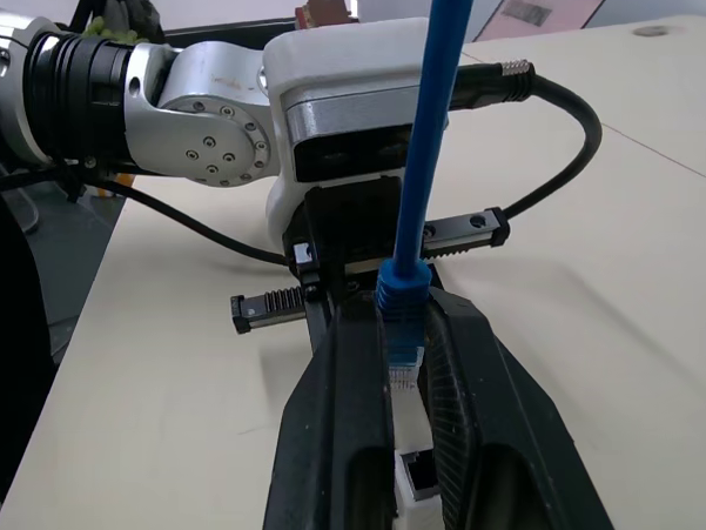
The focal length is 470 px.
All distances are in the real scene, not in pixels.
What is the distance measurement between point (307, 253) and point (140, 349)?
0.352ft

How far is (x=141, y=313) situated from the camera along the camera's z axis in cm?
23.1

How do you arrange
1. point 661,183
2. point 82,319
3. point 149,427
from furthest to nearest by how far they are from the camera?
1. point 661,183
2. point 82,319
3. point 149,427

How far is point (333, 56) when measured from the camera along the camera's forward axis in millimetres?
118

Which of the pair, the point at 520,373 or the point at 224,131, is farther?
the point at 224,131

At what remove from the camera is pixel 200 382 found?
196 mm

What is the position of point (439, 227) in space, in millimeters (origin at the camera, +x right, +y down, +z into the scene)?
(30, -13, 159)

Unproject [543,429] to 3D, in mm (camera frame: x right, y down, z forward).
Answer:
(26, 22, 62)

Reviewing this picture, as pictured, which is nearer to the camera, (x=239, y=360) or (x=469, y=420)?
(x=469, y=420)

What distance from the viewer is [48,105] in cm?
20.4

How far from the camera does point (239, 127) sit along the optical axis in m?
0.21

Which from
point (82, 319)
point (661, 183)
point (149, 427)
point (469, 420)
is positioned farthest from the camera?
point (661, 183)

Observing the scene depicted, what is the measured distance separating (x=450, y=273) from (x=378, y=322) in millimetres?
169

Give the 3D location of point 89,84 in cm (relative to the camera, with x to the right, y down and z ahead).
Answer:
(-11.6, -8.0, 20.2)

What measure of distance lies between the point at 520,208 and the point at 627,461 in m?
0.10

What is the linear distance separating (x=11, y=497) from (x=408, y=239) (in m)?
0.18

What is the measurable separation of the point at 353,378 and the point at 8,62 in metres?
0.23

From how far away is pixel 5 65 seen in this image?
200mm

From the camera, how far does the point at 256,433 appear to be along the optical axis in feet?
0.58

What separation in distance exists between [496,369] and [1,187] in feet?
0.87

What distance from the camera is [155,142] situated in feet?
0.69

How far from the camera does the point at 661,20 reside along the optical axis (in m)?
0.70

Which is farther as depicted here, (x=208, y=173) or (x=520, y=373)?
(x=208, y=173)
